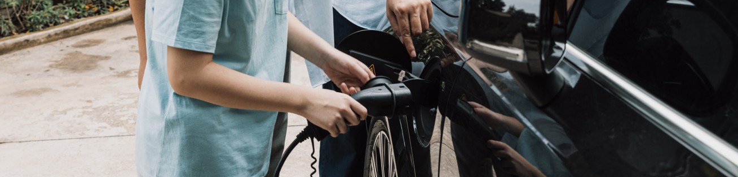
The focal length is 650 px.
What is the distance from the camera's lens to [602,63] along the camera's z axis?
1.00 metres

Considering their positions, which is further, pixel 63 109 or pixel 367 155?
pixel 63 109

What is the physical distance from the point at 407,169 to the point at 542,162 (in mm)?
601

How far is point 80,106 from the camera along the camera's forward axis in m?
3.83

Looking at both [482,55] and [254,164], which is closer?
[482,55]

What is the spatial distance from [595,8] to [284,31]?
0.65 m

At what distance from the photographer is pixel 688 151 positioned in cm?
77

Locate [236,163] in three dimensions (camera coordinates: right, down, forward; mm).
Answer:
(-274, 154, 1334)

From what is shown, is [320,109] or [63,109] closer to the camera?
[320,109]

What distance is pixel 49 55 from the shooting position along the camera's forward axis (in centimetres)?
492

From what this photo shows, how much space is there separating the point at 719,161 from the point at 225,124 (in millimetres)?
871

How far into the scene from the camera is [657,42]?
0.95 m

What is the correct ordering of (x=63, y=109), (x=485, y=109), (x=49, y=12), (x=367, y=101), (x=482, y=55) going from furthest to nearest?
1. (x=49, y=12)
2. (x=63, y=109)
3. (x=367, y=101)
4. (x=485, y=109)
5. (x=482, y=55)

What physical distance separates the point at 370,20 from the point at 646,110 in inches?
47.5

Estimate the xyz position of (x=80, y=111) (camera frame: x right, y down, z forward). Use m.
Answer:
(-1.68, 0.14, 3.74)

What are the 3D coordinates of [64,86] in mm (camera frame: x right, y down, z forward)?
(-1995, -15, 4199)

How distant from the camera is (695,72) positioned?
0.88 m

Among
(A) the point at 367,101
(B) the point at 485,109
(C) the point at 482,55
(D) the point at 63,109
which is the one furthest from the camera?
(D) the point at 63,109

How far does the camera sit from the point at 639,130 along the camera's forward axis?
0.83 m

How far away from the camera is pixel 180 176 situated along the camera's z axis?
4.24 ft

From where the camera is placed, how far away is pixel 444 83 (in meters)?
1.35

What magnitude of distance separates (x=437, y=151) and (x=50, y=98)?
3.39 meters

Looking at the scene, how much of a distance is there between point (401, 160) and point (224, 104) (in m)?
0.50
